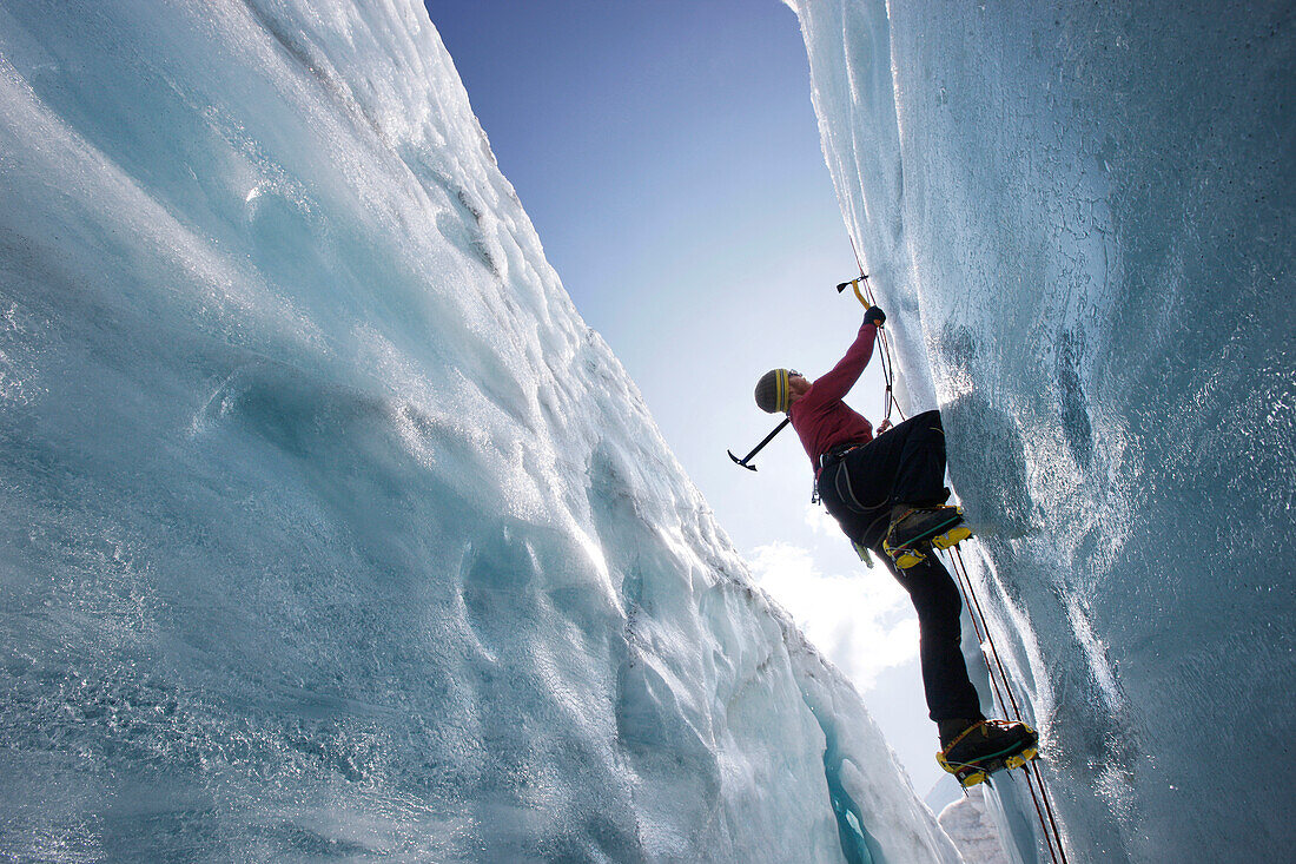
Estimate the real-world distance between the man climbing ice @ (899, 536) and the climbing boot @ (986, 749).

approx 2.0 feet

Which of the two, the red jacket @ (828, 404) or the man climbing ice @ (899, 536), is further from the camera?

The red jacket is farther.

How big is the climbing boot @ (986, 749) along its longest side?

Best guess, 1.0 feet.

